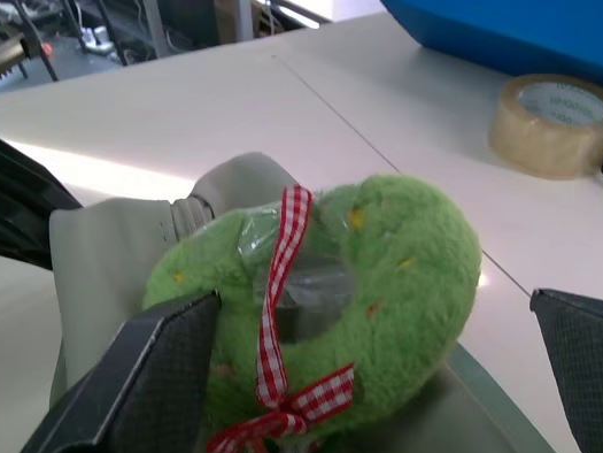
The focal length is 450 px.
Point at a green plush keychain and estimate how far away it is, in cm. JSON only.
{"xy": [347, 286], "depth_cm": 10.4}
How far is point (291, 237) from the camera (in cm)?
10.3
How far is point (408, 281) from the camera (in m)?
0.096
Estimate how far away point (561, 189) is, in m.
0.373
